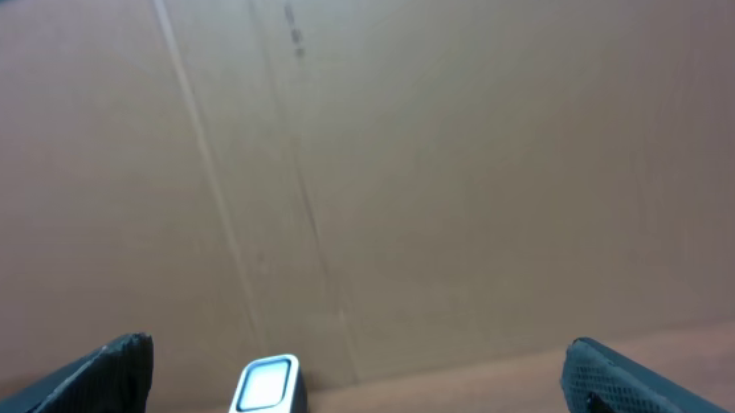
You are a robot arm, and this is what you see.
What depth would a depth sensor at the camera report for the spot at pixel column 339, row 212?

65.4 centimetres

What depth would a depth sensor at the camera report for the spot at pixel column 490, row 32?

58.3 centimetres

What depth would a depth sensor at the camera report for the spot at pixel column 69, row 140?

69.7 centimetres

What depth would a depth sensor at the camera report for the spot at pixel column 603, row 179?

59.6 centimetres

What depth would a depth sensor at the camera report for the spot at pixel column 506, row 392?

57.0 centimetres

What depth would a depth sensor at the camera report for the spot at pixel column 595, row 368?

8.3 centimetres

